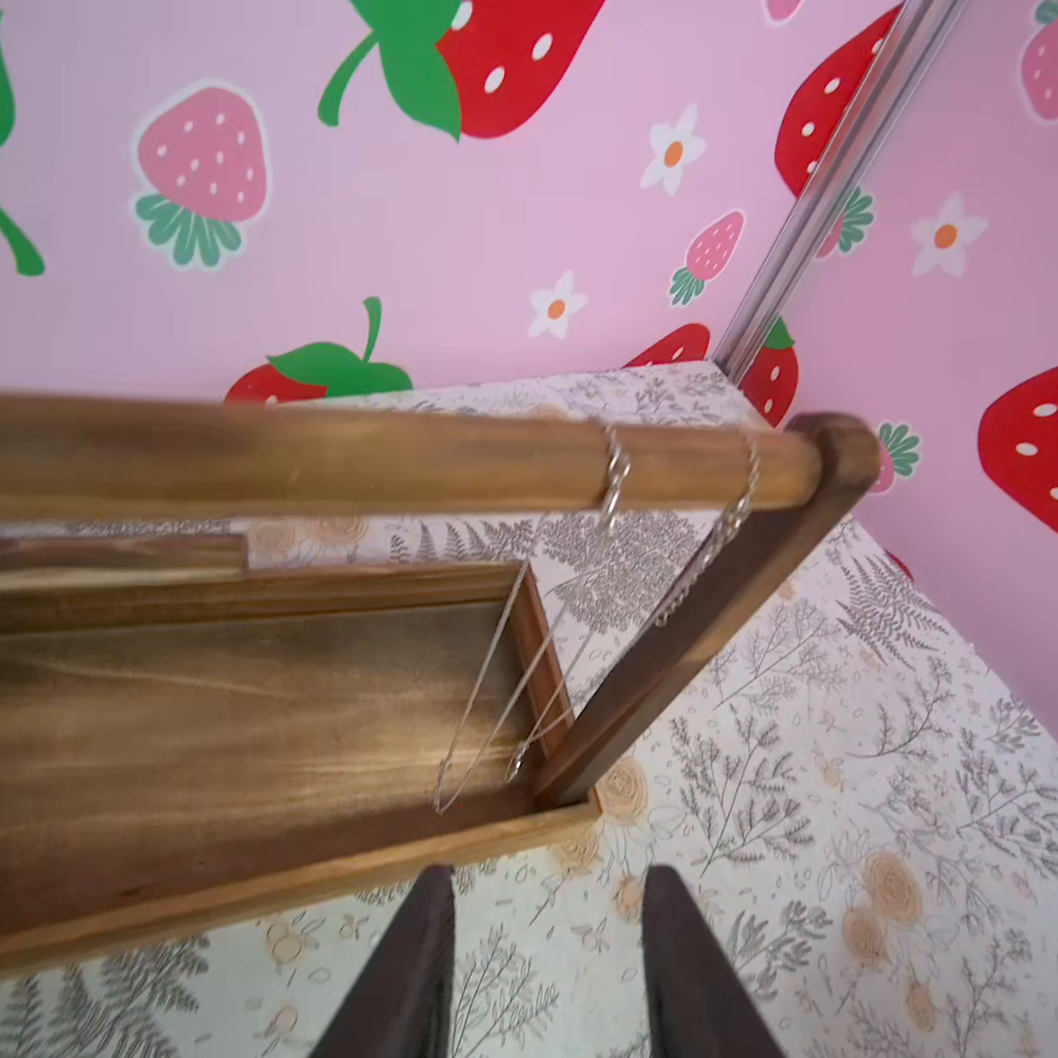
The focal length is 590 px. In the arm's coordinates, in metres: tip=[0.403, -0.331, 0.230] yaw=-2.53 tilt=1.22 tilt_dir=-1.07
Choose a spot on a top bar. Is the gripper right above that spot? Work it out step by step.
Top bar: at (116, 475)
Where the gripper would land: (421, 1029)
Error right in the image ≈ -0.075 m
Error up in the image ≈ 0.036 m
Image right, in the arm's axes = (cos(yaw), sin(yaw)) = (cos(-2.53), sin(-2.53)) = (-0.819, -0.574)
Image up, in the arm's axes = (-sin(yaw), cos(yaw)) = (0.574, -0.819)
Move = error right × image right + error up × image up = -0.075 × (-0.819, -0.574) + 0.036 × (0.574, -0.819) = (0.082, 0.014) m
New position = tip + move = (0.403, -0.331) + (0.082, 0.014) = (0.485, -0.317) m
Distance to move = √(0.082² + 0.014²) = 0.083 m
Lined up (within 0.02 m)? 0.083 ≥ 0.02, so no
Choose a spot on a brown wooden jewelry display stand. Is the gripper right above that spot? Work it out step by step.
Brown wooden jewelry display stand: at (122, 743)
Where the gripper would land: (421, 1029)
Error right in the image ≈ -0.150 m
Error up in the image ≈ 0.094 m
Image right, in the arm's axes = (cos(yaw), sin(yaw)) = (cos(-2.53), sin(-2.53)) = (-0.819, -0.574)
Image up, in the arm's axes = (-sin(yaw), cos(yaw)) = (0.574, -0.819)
Move = error right × image right + error up × image up = -0.150 × (-0.819, -0.574) + 0.094 × (0.574, -0.819) = (0.177, 0.009) m
New position = tip + move = (0.403, -0.331) + (0.177, 0.009) = (0.580, -0.322) m
Distance to move = √(0.177² + 0.009²) = 0.177 m
Lined up (within 0.02 m)? 0.177 ≥ 0.02, so no
